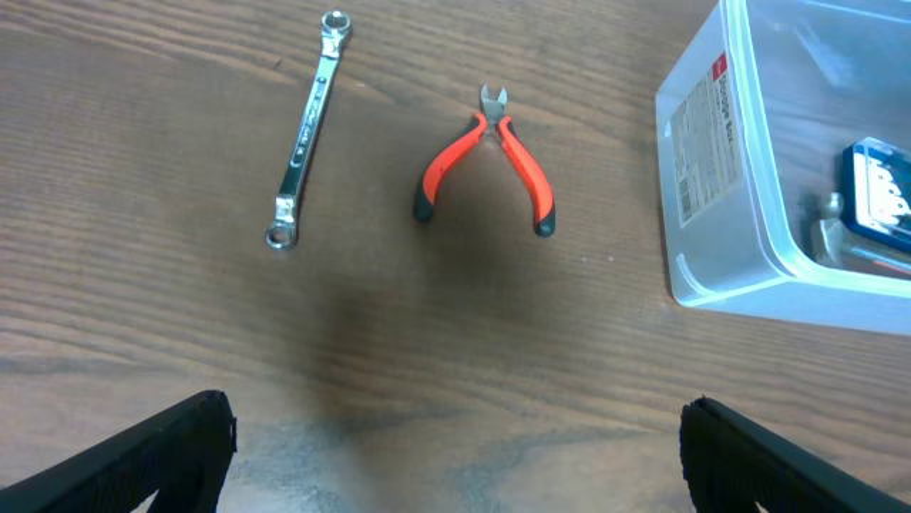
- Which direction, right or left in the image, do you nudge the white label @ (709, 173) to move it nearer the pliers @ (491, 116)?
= left
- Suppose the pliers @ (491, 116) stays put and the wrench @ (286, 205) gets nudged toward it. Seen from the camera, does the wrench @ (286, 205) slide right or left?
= right
